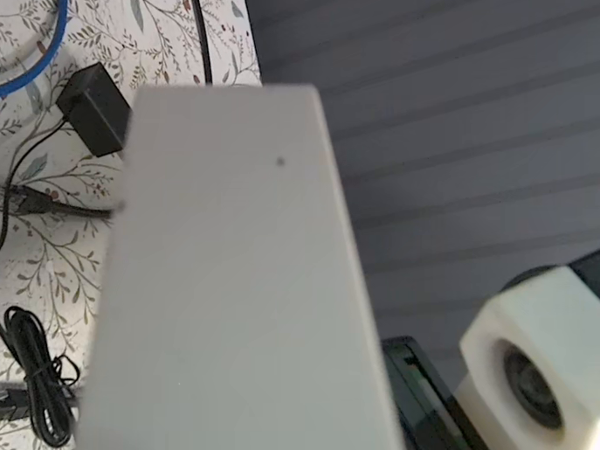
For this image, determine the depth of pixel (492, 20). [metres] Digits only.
0.716
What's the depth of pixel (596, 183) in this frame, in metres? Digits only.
0.711
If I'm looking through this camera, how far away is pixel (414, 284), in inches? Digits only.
31.1
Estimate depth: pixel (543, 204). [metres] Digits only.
0.731
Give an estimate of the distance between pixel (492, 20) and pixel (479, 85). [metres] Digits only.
0.071
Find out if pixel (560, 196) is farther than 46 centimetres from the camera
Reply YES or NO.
YES
